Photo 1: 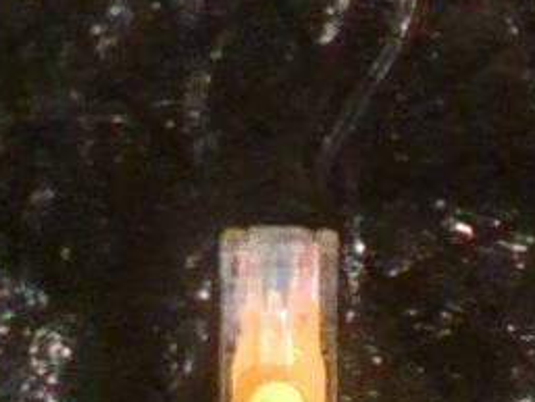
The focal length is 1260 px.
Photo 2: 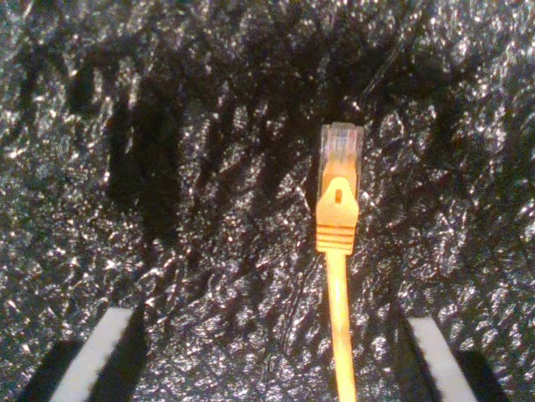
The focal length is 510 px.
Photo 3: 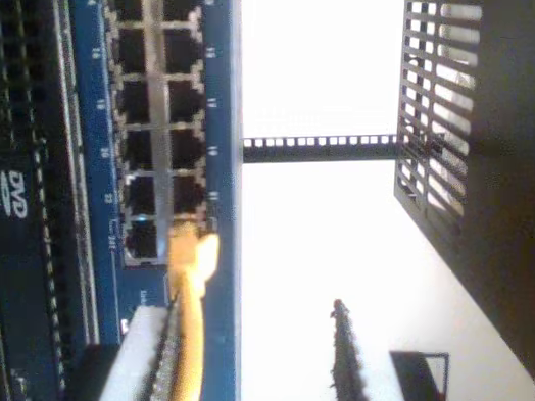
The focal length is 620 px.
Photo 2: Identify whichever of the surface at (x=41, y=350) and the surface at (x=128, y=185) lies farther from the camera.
surface at (x=41, y=350)
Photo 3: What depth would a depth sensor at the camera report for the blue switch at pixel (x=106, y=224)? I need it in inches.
7.5
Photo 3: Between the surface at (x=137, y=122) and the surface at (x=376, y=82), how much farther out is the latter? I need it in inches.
36.4
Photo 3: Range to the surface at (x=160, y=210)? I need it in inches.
7.5
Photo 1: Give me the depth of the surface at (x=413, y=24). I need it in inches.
4.8
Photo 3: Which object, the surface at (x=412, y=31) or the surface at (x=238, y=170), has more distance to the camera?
surface at (x=412, y=31)
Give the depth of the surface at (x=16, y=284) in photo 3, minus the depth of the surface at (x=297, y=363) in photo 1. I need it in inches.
2.2
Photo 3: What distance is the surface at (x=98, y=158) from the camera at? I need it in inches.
7.2
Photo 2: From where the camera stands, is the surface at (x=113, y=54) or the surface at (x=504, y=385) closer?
surface at (x=113, y=54)
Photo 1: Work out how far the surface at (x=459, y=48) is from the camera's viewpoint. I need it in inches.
4.8
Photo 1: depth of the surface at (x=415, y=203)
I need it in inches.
5.1
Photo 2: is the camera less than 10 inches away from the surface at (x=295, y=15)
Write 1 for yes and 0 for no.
1
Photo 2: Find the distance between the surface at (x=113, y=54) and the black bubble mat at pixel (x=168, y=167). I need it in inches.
1.3
